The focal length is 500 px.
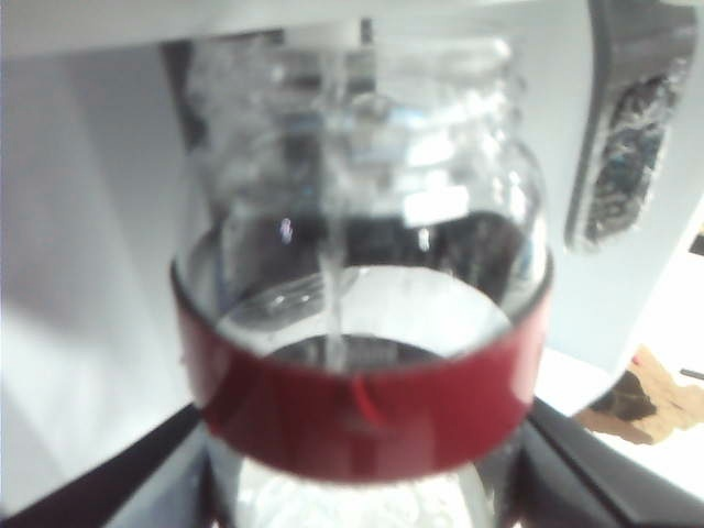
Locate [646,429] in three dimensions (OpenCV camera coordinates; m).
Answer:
(0.158, 0.091, 0.278)

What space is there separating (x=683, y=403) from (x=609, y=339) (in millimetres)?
75

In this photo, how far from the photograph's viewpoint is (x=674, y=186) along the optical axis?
198mm

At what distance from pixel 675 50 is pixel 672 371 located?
0.22m

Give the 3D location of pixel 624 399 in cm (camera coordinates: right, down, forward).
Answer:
(15.3, 7.8, 29.3)

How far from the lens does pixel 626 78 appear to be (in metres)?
0.17

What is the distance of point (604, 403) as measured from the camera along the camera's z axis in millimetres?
290

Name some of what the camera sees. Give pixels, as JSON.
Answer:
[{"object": "bottle", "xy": [358, 329]}]

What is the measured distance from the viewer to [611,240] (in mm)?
222

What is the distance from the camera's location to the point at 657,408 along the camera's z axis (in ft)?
0.95

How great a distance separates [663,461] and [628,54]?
212 millimetres

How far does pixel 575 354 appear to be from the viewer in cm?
28.0

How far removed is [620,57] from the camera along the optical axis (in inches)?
6.42

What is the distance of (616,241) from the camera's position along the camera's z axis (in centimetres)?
22.3
